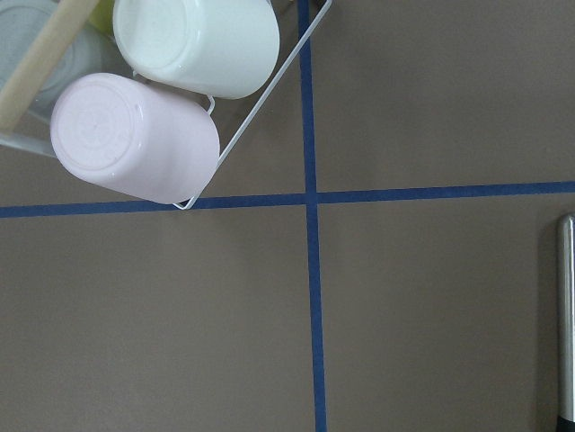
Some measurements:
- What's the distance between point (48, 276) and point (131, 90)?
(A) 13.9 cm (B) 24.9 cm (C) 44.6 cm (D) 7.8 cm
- B
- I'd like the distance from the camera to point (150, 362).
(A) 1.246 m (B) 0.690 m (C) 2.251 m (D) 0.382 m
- D
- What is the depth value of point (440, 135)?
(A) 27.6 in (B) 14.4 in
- B
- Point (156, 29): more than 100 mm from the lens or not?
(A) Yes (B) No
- A
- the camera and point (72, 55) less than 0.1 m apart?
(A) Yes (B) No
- B
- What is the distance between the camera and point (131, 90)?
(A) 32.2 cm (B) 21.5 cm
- B
